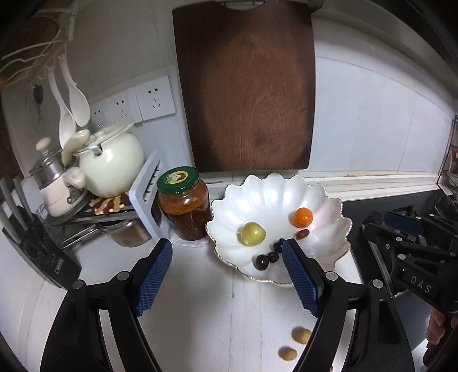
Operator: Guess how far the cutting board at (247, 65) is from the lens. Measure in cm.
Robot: 25.7 cm.
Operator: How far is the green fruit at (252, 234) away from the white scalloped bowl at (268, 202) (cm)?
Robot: 13.1 cm.
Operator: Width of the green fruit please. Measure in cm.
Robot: 4.5 cm.
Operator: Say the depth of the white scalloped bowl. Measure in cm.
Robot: 42.2 cm.
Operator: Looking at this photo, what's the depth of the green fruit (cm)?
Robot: 31.7 cm.
